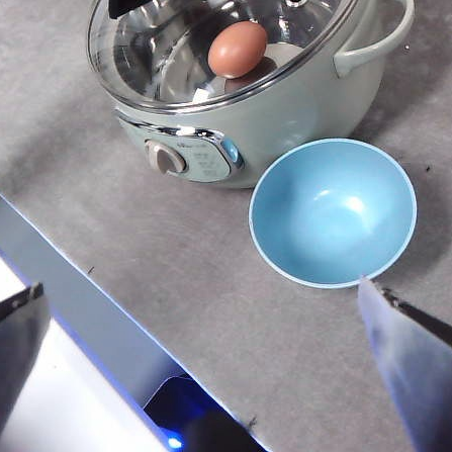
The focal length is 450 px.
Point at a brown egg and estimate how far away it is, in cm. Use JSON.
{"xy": [237, 50], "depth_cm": 40.5}
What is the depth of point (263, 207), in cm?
38.3
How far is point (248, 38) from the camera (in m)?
0.404
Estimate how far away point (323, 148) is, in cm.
36.6
